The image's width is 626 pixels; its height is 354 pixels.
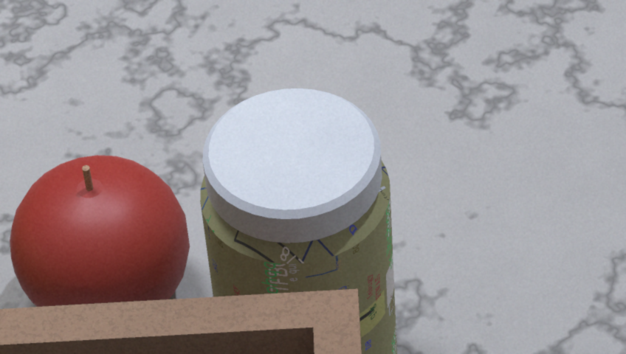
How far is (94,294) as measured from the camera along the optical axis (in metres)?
0.763

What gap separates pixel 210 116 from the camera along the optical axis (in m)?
0.867

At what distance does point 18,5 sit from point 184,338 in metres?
0.306

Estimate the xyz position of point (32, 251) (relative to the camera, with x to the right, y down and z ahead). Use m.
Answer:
(-0.095, 0.025, 0.766)

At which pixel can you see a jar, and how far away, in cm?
[301,205], 68.3 cm

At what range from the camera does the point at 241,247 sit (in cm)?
69.8

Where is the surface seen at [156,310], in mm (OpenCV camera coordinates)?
(-45, 38, 649)

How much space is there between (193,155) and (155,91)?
39 millimetres

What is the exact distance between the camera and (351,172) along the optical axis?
691 millimetres

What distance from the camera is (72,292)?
763mm

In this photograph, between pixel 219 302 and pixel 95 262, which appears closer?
pixel 219 302

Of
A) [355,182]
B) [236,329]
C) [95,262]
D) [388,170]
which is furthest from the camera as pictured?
[388,170]

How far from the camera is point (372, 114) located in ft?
2.832

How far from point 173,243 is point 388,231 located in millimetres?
91

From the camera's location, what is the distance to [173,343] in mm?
645

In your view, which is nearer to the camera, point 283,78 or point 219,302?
point 219,302

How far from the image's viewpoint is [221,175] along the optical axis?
0.693 metres
